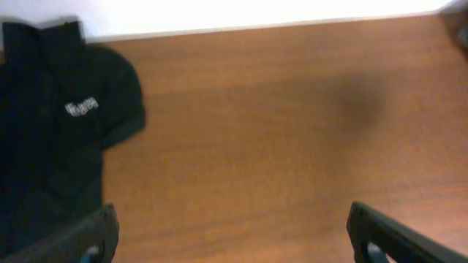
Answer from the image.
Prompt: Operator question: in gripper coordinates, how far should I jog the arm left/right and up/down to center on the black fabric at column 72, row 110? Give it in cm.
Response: left: 27.7 centimetres, down: 7.2 centimetres

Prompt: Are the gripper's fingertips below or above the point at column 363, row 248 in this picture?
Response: above

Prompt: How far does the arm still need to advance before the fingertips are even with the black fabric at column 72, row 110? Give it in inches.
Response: 12.0 inches

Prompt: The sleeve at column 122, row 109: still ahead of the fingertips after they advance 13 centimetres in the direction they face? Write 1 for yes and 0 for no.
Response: 1

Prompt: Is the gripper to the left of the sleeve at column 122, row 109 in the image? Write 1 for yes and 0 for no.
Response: 0

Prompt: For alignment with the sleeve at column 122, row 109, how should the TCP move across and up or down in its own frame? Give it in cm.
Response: left: 19.3 centimetres, down: 7.1 centimetres

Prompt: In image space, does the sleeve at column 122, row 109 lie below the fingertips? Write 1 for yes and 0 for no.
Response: 0

